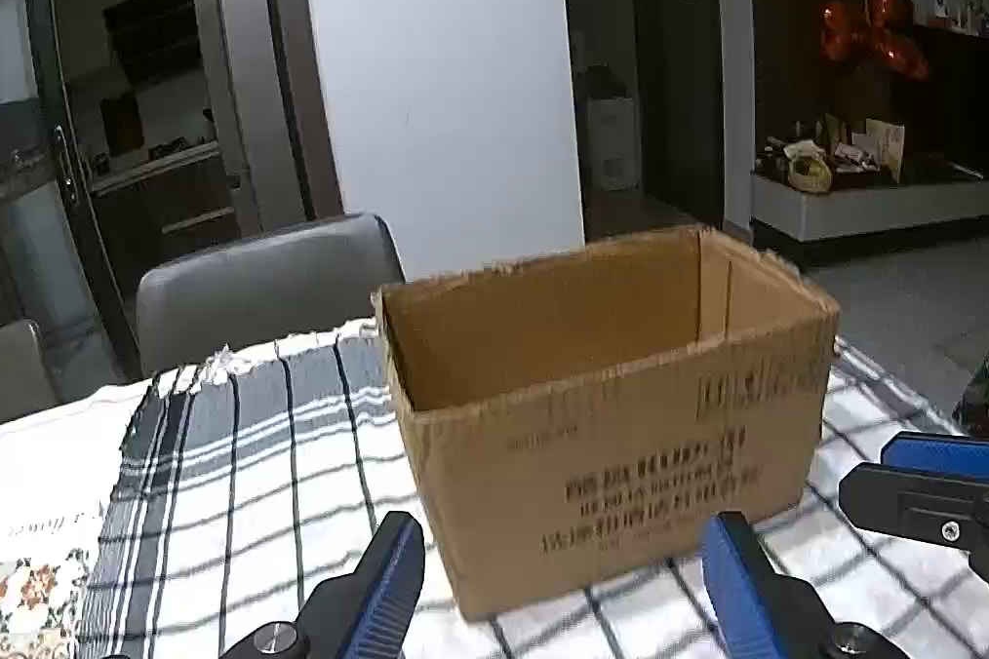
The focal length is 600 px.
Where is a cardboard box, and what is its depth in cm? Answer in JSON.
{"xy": [588, 400], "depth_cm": 26.1}
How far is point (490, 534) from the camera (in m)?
0.284
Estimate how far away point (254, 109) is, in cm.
125.8
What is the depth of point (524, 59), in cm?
127.3
